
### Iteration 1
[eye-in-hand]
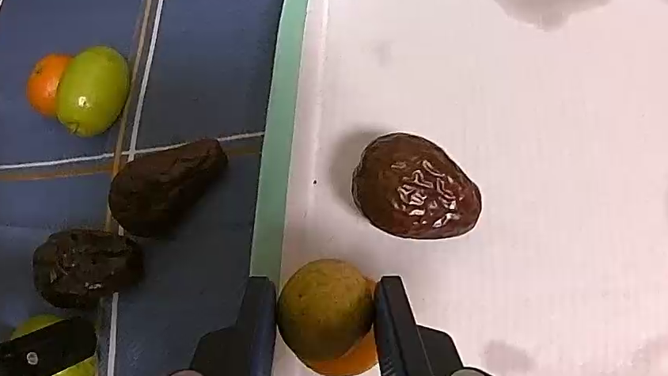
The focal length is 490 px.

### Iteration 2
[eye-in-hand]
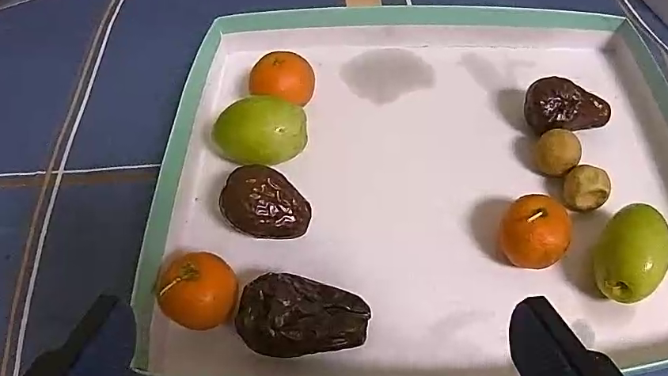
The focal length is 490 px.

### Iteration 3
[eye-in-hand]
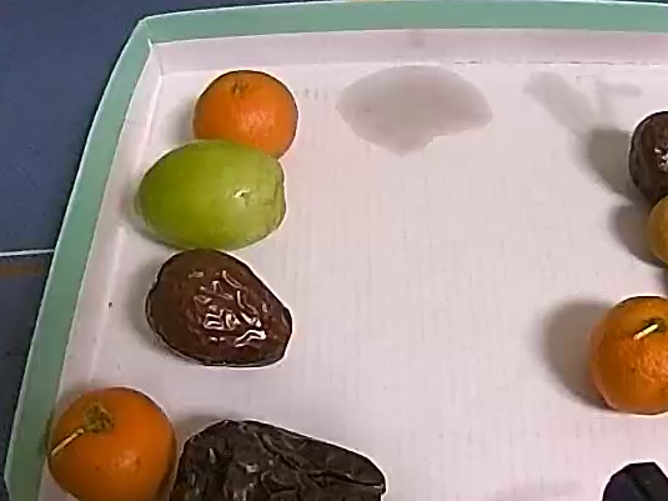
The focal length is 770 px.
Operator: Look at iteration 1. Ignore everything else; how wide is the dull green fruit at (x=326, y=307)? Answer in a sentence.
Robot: The width of the dull green fruit at (x=326, y=307) is 1.0 inches.
